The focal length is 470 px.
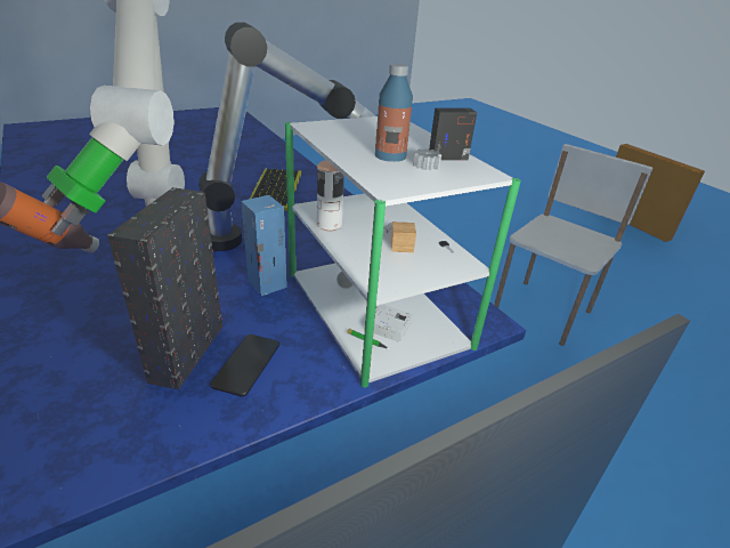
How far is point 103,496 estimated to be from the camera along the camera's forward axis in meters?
0.68

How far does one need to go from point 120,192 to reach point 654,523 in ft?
6.91

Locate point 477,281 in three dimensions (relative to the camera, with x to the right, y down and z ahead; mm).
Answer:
(674, 45, 2849)

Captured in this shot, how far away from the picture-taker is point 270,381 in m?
0.87

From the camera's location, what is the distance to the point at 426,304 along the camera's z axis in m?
1.09

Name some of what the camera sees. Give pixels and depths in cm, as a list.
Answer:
- block (403, 236): 90.1 cm
- can (330, 196): 92.6 cm
- box (453, 133): 81.0 cm
- gear (427, 159): 78.3 cm

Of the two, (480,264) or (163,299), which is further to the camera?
(480,264)

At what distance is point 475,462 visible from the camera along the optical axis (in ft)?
1.93

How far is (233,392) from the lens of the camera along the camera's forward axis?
83.8 centimetres

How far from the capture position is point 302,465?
1.75 m

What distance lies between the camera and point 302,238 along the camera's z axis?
132.3cm

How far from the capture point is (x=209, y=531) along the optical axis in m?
1.53

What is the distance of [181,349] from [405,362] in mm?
413

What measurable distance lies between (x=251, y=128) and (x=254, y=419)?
5.287 feet

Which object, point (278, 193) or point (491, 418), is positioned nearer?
point (491, 418)

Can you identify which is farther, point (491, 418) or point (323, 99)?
point (323, 99)

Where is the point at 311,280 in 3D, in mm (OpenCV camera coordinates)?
(-127, 15, 1140)

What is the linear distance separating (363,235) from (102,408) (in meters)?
0.56
